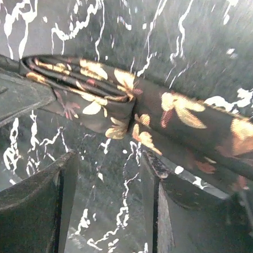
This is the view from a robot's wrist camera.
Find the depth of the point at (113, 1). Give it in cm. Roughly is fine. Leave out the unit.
18
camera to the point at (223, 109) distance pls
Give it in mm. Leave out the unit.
156
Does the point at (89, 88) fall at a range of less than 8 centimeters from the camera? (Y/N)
N.
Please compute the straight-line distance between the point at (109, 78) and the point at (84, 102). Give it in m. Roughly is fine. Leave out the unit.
0.03
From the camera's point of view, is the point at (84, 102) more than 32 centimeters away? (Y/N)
N.
